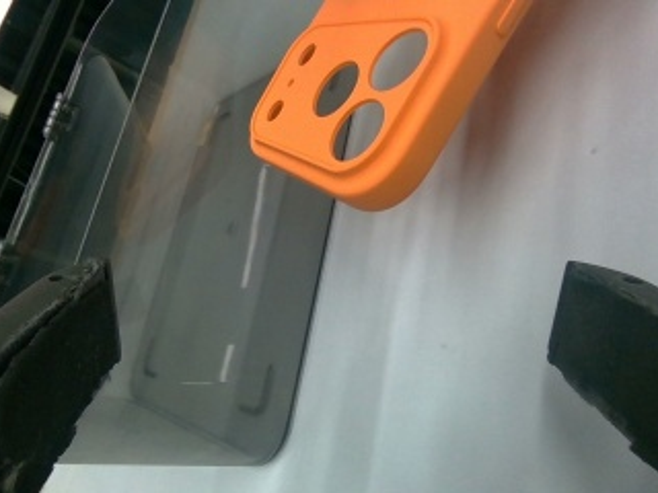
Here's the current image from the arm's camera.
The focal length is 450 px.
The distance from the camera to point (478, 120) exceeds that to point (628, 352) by 0.098 m.
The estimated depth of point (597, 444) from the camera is 0.115 m.
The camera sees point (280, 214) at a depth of 0.234 m.
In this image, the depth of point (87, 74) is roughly 0.286 m.
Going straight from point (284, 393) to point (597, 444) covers 0.112 m.
